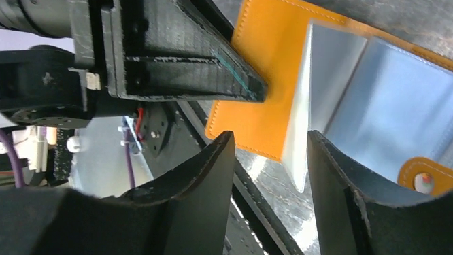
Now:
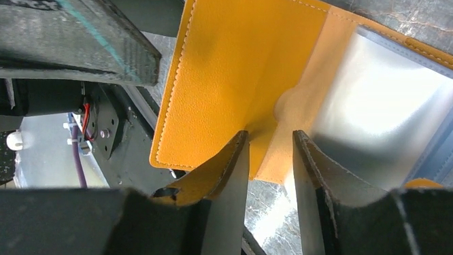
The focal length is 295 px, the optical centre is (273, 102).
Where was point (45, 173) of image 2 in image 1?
[98, 172]
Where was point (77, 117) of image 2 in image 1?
[131, 121]
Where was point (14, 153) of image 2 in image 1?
[72, 155]
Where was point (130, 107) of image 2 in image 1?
[177, 111]
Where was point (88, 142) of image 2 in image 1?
[138, 143]
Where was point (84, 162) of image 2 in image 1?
[133, 161]
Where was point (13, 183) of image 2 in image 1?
[68, 183]
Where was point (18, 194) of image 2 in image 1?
on the gripper
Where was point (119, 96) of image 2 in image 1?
[169, 101]
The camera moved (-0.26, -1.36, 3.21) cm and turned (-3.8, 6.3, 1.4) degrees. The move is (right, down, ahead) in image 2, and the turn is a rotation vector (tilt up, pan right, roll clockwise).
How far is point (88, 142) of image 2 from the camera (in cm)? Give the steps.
Match in image 1: (138, 143)
Lens distortion: small
With the camera's turn undone = (138, 143) rotated by (3.8, -6.3, -1.4) degrees = (99, 129)
Shift in y = 129 - 142 = -13 px
Pixels from centre = 129 - 102 = 27 px
Depth = (focal length * move down - pixels from centre * move ahead) / shift = (295 * (-1.36) - 27 * 3.21) / (-13) = (-401.2 - 86.67) / (-13) = -487.87 / (-13) = 37.5 cm
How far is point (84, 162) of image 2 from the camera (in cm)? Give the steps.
Match in image 1: (133, 161)
Lens distortion: small
With the camera's turn undone = (133, 161) rotated by (3.8, -6.3, -1.4) degrees = (94, 148)
Shift in y = 148 - 162 = -14 px
Pixels from centre = 148 - 102 = 46 px
Depth = (focal length * move down - pixels from centre * move ahead) / shift = (295 * (-1.36) - 46 * 3.21) / (-14) = (-401.2 - 147.66) / (-14) = -548.86 / (-14) = 39.2 cm
